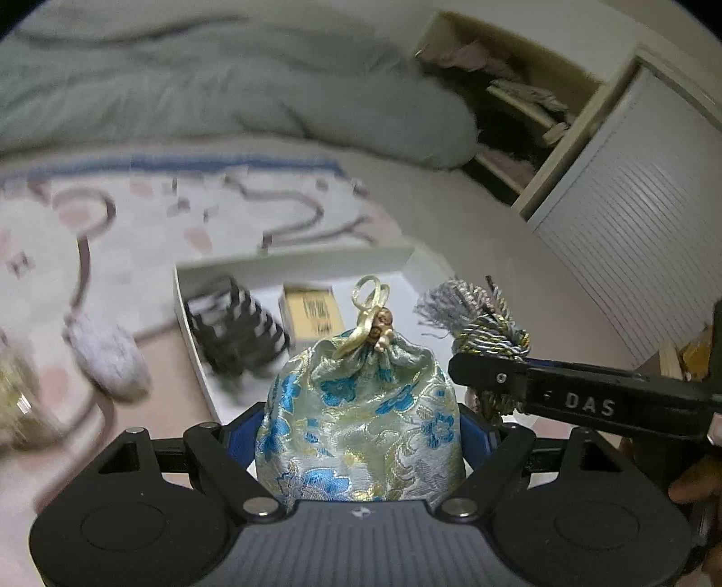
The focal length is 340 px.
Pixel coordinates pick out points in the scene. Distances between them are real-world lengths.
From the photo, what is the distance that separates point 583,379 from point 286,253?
0.28 metres

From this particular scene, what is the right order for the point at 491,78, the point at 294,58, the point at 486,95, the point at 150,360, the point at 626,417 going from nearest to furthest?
the point at 626,417 → the point at 150,360 → the point at 294,58 → the point at 491,78 → the point at 486,95

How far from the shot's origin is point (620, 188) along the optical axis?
2.464ft

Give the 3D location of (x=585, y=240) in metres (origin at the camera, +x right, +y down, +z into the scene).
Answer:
(0.728, -0.291, 0.891)

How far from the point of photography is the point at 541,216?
0.99m

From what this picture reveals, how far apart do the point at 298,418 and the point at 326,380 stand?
0.02 m

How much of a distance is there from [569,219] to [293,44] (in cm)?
101.0

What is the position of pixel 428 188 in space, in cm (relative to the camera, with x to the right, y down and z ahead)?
(17.5, -37.1, 81.6)

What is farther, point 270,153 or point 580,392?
point 270,153

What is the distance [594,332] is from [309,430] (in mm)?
910

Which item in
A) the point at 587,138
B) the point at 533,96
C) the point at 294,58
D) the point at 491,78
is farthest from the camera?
the point at 491,78

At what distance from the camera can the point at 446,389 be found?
119 millimetres

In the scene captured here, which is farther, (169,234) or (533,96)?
(533,96)

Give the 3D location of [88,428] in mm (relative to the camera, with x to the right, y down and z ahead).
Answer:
(-193, 70, 173)

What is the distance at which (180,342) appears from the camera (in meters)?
0.26

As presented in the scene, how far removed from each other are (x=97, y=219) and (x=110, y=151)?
0.22m

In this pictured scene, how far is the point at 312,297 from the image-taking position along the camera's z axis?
1.064ft

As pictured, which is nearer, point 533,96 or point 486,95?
point 533,96

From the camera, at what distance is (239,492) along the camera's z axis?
6.4 cm

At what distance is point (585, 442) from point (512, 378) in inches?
2.30

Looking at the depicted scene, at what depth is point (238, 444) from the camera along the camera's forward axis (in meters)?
0.10

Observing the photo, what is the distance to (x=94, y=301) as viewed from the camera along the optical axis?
0.769ft

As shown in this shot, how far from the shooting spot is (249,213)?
411 mm
